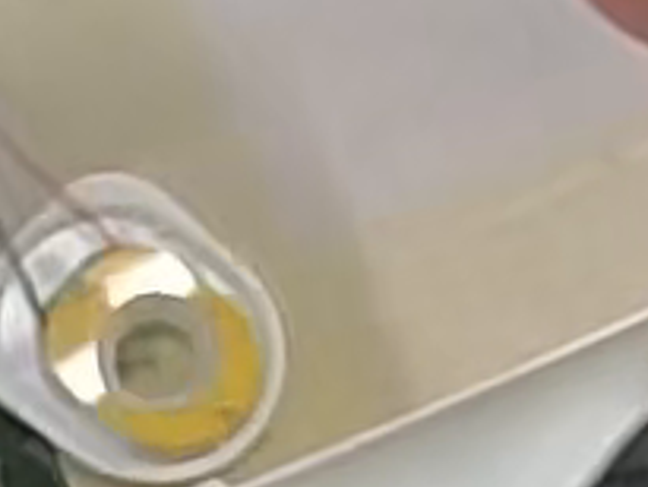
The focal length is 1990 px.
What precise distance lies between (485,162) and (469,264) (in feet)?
0.080

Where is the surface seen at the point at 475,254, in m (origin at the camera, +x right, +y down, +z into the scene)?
(0.030, 0.002, 0.392)

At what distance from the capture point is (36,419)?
0.370 metres

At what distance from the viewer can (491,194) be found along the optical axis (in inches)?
15.73

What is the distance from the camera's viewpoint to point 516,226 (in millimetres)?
394

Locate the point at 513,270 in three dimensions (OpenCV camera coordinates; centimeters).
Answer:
(3.7, 0.5, 38.9)

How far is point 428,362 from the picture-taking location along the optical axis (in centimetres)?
38.1

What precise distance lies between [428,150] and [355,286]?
0.115ft

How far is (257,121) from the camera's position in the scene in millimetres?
415

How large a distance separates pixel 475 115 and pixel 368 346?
0.058 m

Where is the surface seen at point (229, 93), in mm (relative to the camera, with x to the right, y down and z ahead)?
(-20, -32, 418)

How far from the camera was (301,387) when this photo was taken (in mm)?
380

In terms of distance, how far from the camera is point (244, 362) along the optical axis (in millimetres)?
373

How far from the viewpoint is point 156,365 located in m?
0.385

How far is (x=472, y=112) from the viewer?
41.1cm
